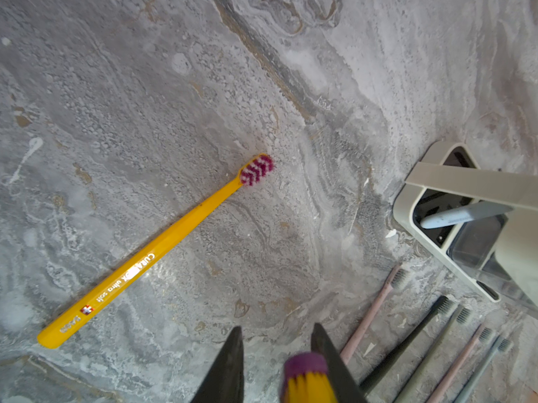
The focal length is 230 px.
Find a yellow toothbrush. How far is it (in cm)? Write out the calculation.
Position in the image: (156, 251)
Opposite edges: (42, 345), (270, 157)
Size in the image = √((270 - 42)² + (345 - 157)²) = 296 px
Actual size ≈ 17.6 cm
Depth = focal length × actual size / size in the image = 230 × 17.6 / 296 = 13.7 cm
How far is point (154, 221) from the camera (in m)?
0.147
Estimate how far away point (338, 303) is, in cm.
22.0
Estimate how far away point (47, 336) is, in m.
0.135
